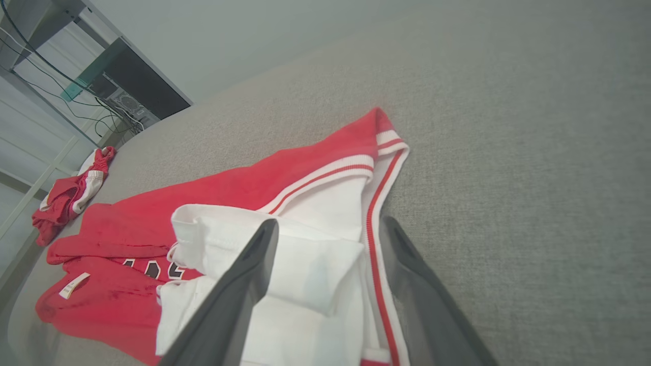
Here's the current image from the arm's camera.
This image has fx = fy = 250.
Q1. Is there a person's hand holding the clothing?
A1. No, there isn't.

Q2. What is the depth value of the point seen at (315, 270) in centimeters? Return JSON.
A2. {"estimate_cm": 12}

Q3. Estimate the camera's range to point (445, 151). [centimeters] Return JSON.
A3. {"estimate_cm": 16}

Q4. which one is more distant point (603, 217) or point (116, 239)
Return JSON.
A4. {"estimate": "point (116, 239)"}

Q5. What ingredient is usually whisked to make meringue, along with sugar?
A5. Egg whites

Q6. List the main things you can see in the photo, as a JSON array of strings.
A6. ["red and white garment", "bunched red and white cloth", "grey fabric surface", "dark gripper fingers", "cables", "dark boxy object"]

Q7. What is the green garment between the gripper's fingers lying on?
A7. The garment is red and white, not green, and it's lying on a plain greyish surface.

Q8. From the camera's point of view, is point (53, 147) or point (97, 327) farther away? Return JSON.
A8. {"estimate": "point (53, 147)"}

